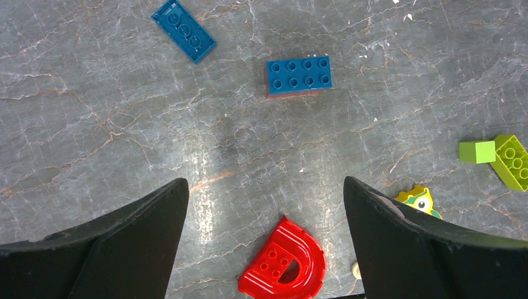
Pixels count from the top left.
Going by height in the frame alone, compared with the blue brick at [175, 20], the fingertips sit lower.
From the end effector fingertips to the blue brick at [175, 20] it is 222 mm.
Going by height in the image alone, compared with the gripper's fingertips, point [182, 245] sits lower.
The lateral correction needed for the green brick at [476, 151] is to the right.
